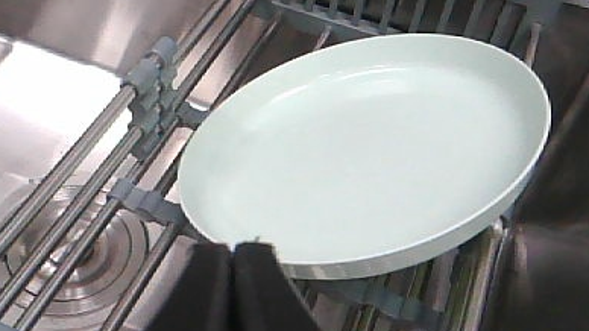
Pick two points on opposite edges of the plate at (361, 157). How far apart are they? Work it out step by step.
True size ≈ 17.4 cm
Edges: (181, 203), (549, 111)
Apparent size = √((549 - 181)² + (203 - 111)²) = 379 px
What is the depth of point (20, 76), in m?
0.634
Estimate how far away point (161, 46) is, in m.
0.397
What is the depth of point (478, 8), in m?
0.462
